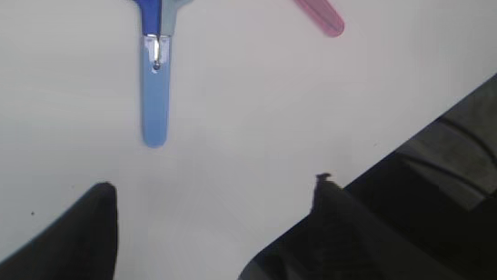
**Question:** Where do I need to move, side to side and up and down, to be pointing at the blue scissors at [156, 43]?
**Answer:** 3.3 centimetres to the left and 0.6 centimetres up.

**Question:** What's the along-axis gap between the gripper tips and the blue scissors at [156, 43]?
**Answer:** The blue scissors at [156, 43] is 16.2 centimetres ahead.

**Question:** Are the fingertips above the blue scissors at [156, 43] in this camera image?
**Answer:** No.

